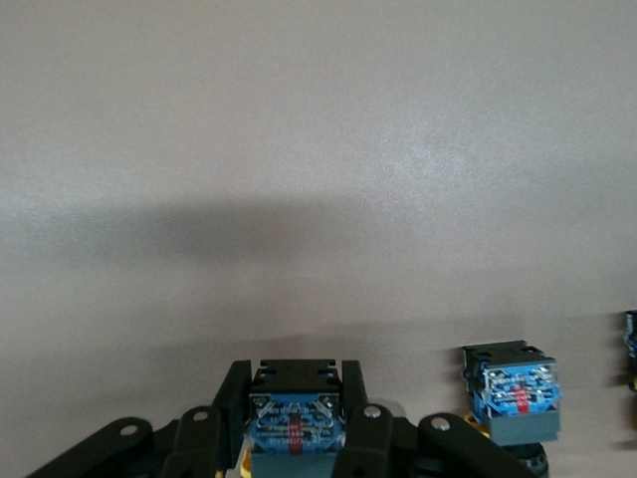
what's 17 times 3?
51

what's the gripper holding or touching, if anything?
seems to be a blue block with a black top

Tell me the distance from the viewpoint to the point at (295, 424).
14.1 cm.

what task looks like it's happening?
picking up or placing small blocks

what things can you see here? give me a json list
["black gripper fingers", "blue block with black top between the fingers", "blue block with black top to the right", "partly cut-off dark and blue object at the right edge", "plain grey surface"]

